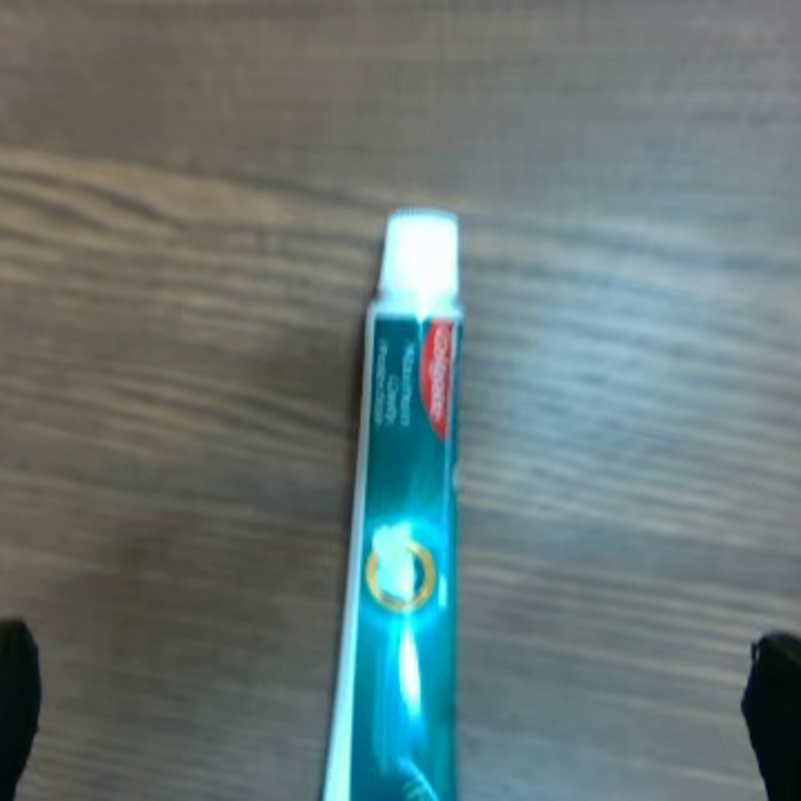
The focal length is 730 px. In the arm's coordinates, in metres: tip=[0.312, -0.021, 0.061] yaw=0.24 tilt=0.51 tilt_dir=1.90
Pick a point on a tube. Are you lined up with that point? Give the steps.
Tube: pixel (392, 708)
Spot straight below the gripper: (407, 579)
Gap right in the image ≈ -0.003 m
Gap up in the image ≈ -0.027 m
Image right, in the arm's axes = (cos(yaw), sin(yaw)) = (cos(0.24), sin(0.24)) = (0.971, 0.238)
Image up, in the arm's axes = (-sin(yaw), cos(yaw)) = (-0.238, 0.971)
Move = gap right * image right + gap up * image up = -0.003 * (0.971, 0.238) + (-0.027) * (-0.238, 0.971) = (0.004, -0.027) m
Goal = tip + move = (0.312, -0.021) + (0.004, -0.027) = (0.316, -0.048) m
Distance to move = sqrt(0.004^2 + (-0.027)^2) = 0.027 m
Lined up (within 0.02 m)? 0.027 >= 0.02, so no
